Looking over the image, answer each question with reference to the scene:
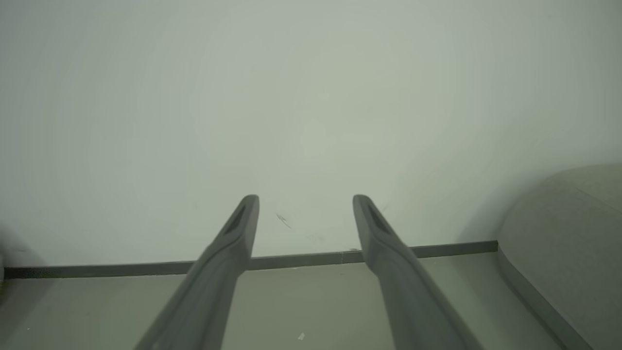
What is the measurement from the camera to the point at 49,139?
18.38 inches

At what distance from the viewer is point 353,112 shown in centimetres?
46.9

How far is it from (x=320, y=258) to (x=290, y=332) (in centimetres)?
19.8

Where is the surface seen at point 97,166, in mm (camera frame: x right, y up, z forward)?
(-470, 5, 504)

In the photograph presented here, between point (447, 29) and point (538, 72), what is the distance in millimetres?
216

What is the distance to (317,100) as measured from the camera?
1.494 feet

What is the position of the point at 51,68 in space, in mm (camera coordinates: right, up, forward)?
(-474, 183, 401)

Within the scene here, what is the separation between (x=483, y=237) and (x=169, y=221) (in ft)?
2.80

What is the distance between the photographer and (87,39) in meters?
0.38

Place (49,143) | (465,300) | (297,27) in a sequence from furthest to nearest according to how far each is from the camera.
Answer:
(465,300), (49,143), (297,27)

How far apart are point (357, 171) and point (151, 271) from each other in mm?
647

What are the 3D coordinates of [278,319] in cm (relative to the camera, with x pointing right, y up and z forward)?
(-7.9, -35.5, 55.4)

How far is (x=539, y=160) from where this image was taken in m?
0.54

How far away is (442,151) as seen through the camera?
522mm

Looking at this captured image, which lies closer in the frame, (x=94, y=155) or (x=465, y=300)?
(x=94, y=155)

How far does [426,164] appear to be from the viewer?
53.6cm

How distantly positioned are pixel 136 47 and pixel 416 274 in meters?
0.52

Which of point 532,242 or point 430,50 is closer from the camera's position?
point 430,50

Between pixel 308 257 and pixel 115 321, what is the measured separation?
50.4cm

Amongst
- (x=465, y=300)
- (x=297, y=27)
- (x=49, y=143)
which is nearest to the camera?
(x=297, y=27)

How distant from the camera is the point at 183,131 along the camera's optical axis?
475 millimetres

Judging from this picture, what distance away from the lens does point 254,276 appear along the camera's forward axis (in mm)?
660
